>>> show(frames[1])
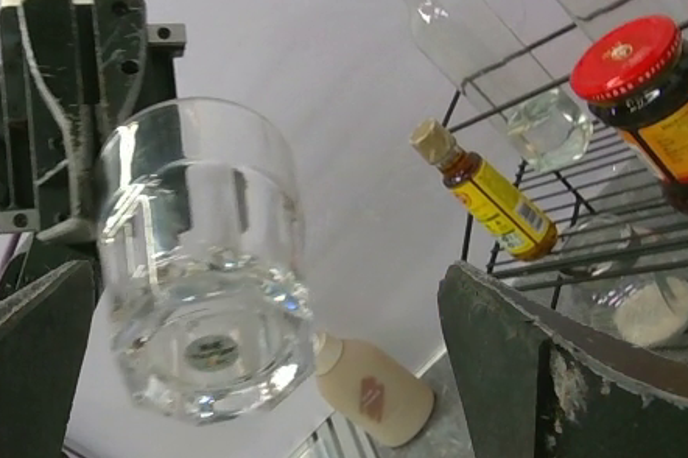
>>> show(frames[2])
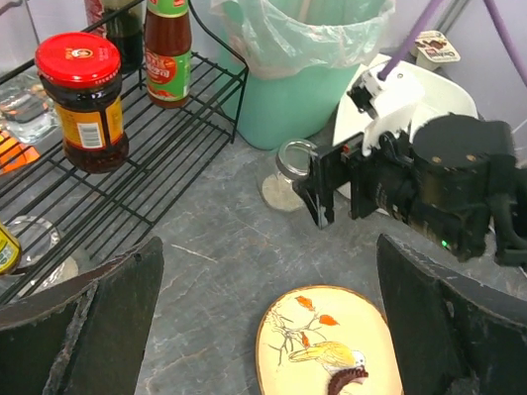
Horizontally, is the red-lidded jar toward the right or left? left
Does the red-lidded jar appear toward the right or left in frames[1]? right
